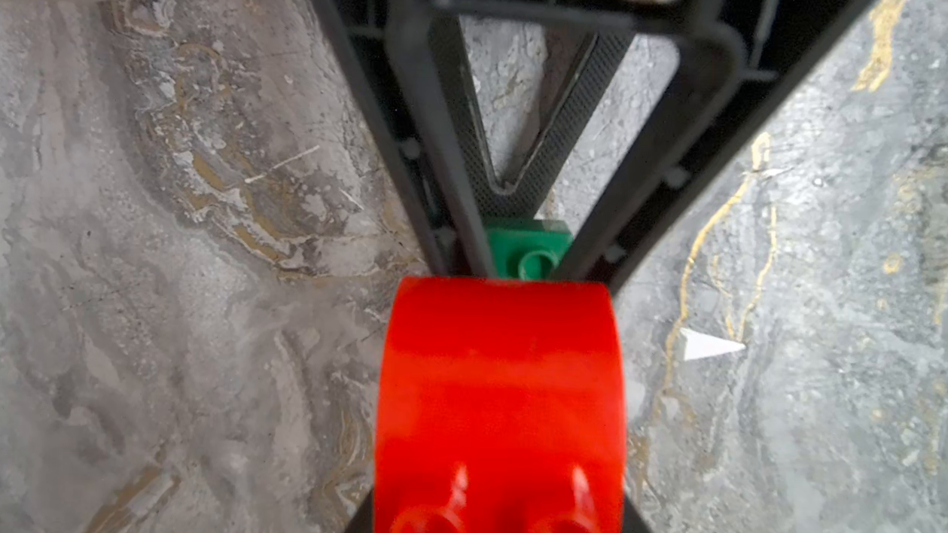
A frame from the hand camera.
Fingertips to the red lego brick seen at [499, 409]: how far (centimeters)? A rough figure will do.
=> 4 cm
